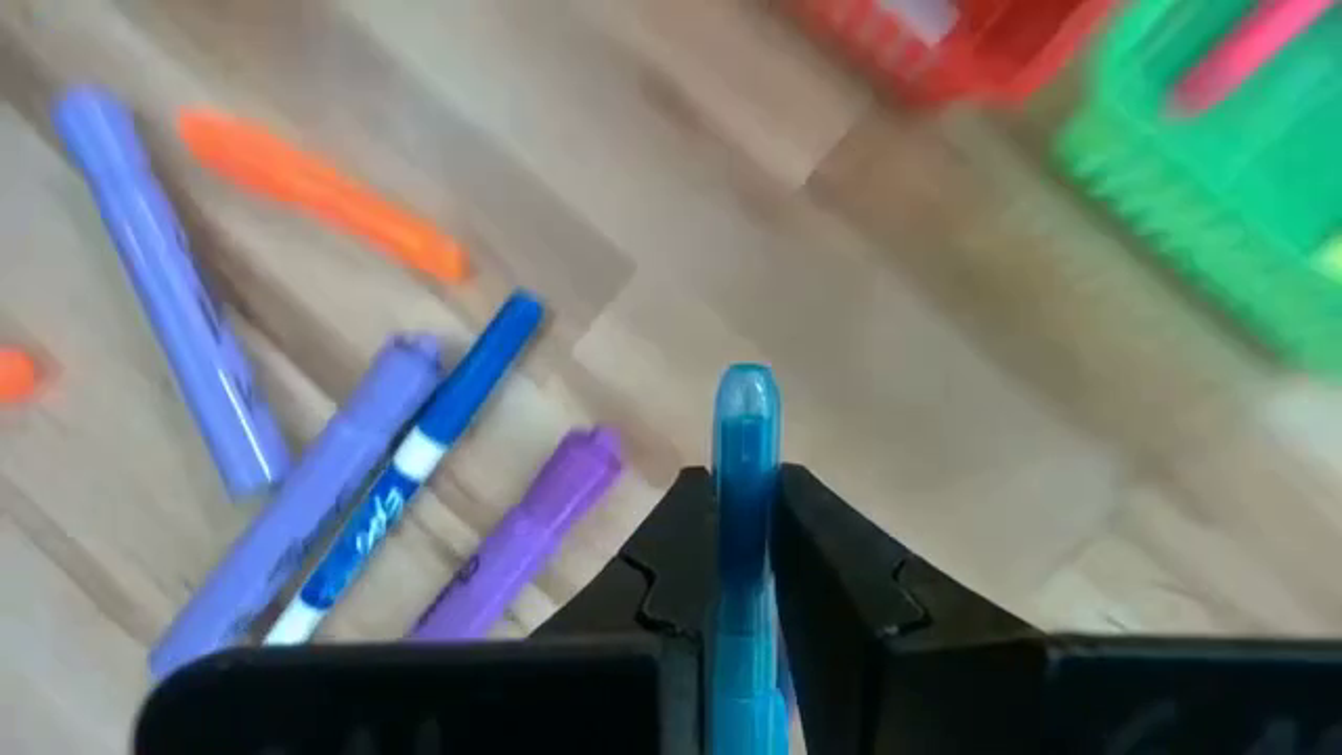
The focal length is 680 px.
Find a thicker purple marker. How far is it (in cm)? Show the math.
Location: (579, 472)
Opposite edges: (497, 524), (546, 563)
Size in the image = √((546 − 497)² + (563 − 524)²) = 63 px
Real size ≈ 1.7 cm
Depth = focal length × real size ÷ size in the image = 680 × 1.7 ÷ 63 = 18.3 cm
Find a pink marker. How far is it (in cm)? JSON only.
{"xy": [1250, 55], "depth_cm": 15.9}
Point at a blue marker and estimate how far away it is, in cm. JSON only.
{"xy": [458, 397], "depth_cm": 18.1}
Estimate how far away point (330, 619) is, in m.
0.198
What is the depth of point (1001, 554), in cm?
17.9
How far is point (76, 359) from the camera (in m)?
0.202
